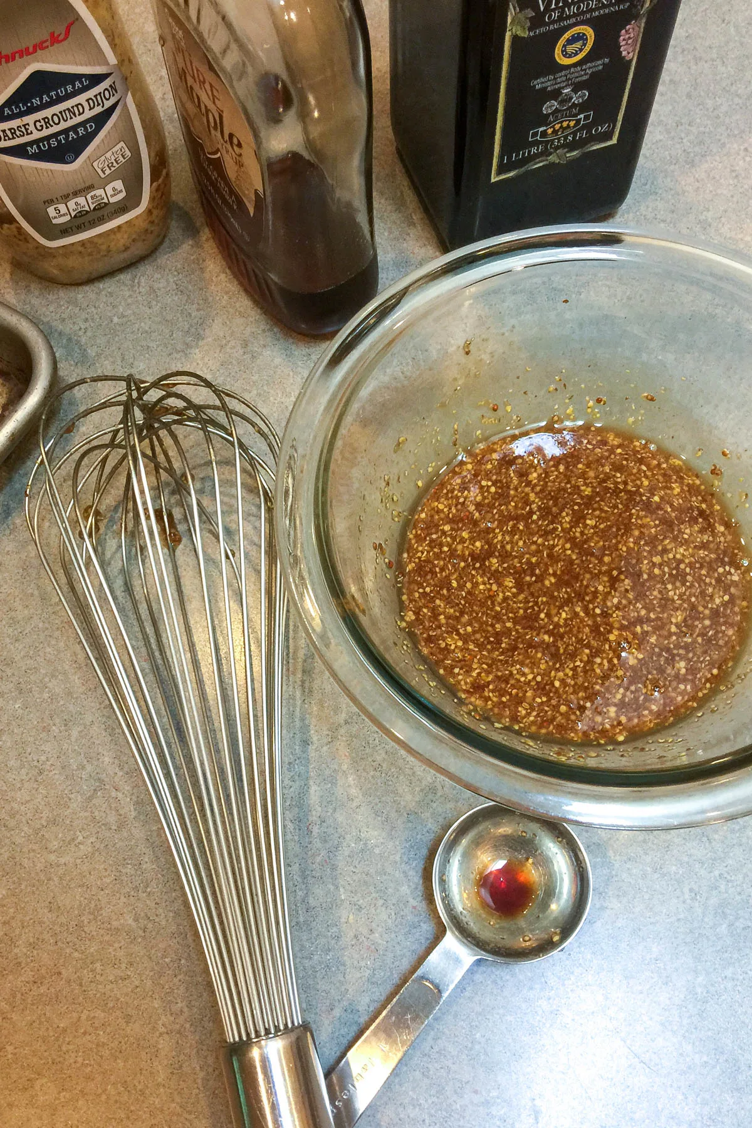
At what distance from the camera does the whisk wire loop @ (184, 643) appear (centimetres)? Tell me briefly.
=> Depth: 29.5cm.
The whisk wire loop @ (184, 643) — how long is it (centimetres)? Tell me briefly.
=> Probably 18.5cm.
